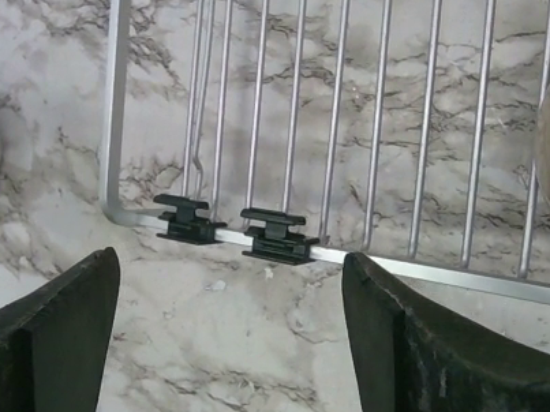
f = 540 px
is pixel (467,392) more distant from the lens than pixel (131,371)
Answer:
no
Compute the depth of pixel (490,19) in camera coordinates. Use cm. Reply in plain English.
Answer:
Pixel (490,19) appears at a camera distance of 26.0 cm.
Camera-to-pixel (355,280) range, in cm? Reply in plain English.
Answer:
In camera coordinates, pixel (355,280) has a depth of 12.7 cm.
nearer the camera? pixel (416,367) or pixel (11,160)
Reply in plain English.
Answer:
Comparing how far pixel (416,367) and pixel (11,160) are from the camera, the nearer is pixel (416,367).
What's the distance from my viewpoint to pixel (380,300), in cm? Reply in plain English.
Answer:
Pixel (380,300) lies at roughly 10.6 cm from the camera.
Find the real distance, not the image one, between pixel (490,19) and pixel (131,371). Use cm. Reply in plain English.
Answer:
Measured point to point, pixel (490,19) and pixel (131,371) are 34.6 cm apart.
